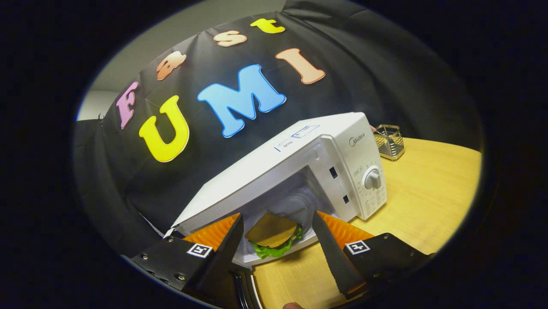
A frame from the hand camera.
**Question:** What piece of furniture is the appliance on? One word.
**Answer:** Table

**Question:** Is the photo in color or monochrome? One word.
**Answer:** Color

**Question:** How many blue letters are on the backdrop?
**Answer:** One blue letter

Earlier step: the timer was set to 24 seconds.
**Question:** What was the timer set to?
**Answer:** The timer was set to 24 seconds.

**Question:** What is the depth value of the burger at column 272, row 235?
**Answer:** I'd estimate 26.1 cm.

